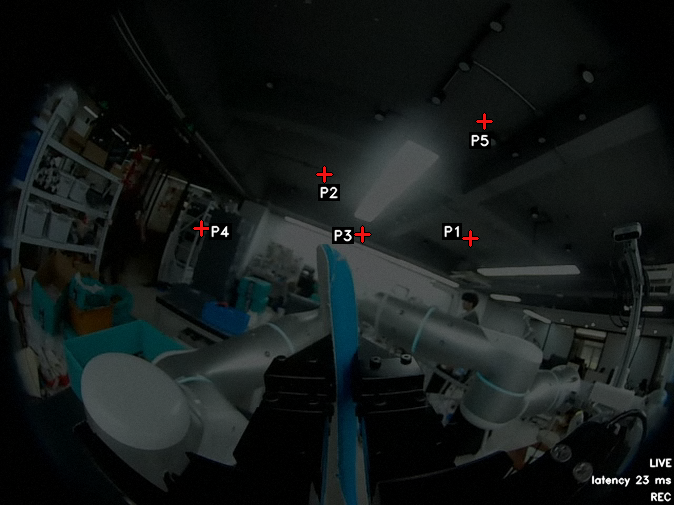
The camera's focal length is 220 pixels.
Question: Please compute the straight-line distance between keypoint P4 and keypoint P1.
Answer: 453 centimeters

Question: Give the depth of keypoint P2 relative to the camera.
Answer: 334 centimeters

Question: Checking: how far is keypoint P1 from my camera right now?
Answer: 343 centimeters

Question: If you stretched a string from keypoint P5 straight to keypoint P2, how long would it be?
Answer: 249 centimeters

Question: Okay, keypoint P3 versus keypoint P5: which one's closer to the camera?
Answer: keypoint P5

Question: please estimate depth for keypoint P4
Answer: 307 centimeters

